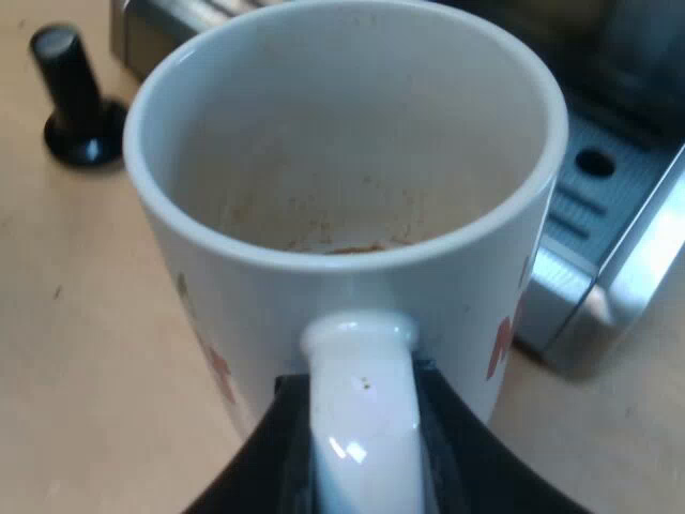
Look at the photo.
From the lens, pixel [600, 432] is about 0.306 m away.
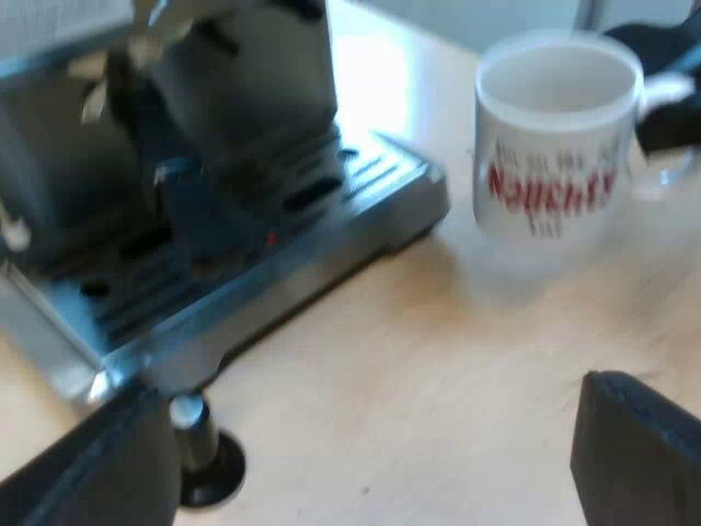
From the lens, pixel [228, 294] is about 0.415 m away.
